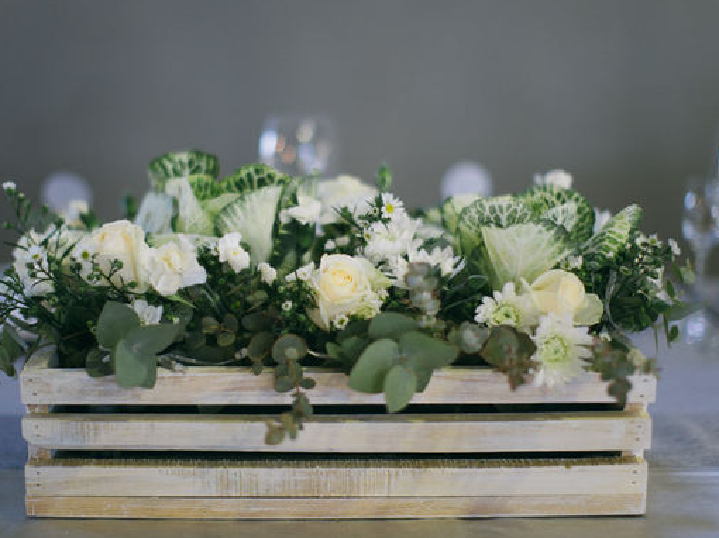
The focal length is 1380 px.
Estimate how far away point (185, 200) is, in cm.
107.9
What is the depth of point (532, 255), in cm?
98.6
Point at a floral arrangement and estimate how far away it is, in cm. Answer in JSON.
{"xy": [327, 286], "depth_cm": 95.3}
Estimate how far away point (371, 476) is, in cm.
95.2
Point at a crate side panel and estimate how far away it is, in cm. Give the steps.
Pixel: (344, 431)
Opposite edges: (23, 431), (649, 431)
Span in the image = 649 - 23 = 626 px
Actual span ≈ 43.0 cm
Depth = focal length × actual span / span in the image = 1380 × 43.0 / 626 = 94.8 cm
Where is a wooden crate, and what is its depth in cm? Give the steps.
Pixel: (332, 449)
Opposite edges: (27, 438), (642, 449)
Span in the image = √((642 - 27)² + (449 - 438)²) = 615 px
Actual span ≈ 42.5 cm
Depth = focal length × actual span / span in the image = 1380 × 42.5 / 615 = 95.4 cm
